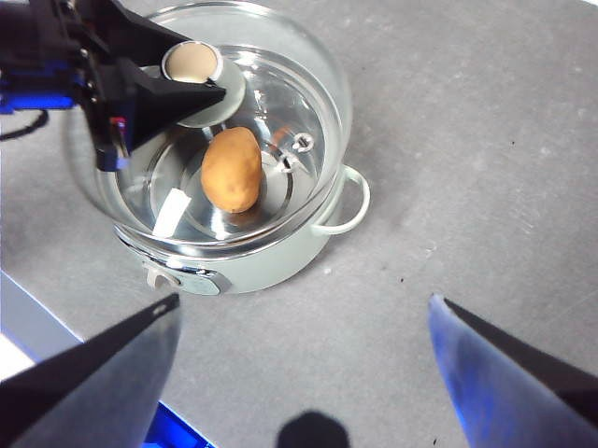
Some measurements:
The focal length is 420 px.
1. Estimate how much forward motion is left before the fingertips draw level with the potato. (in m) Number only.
0.300
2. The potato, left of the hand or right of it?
left
